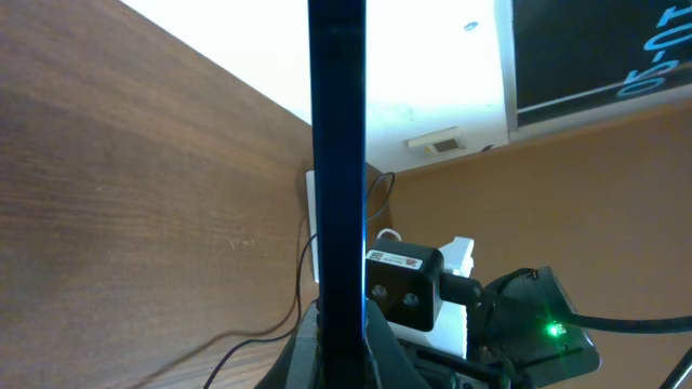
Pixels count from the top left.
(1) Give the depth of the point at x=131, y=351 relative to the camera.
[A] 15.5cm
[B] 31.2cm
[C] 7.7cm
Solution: B
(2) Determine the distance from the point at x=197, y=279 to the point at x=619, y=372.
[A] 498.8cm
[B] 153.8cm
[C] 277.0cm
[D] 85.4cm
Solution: D
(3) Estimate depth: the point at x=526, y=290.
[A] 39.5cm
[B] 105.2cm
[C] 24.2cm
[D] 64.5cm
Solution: C
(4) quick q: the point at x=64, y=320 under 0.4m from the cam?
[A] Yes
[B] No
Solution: A
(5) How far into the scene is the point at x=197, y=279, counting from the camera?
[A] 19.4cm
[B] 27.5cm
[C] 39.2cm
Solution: C
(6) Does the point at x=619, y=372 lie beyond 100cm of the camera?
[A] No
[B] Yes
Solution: A
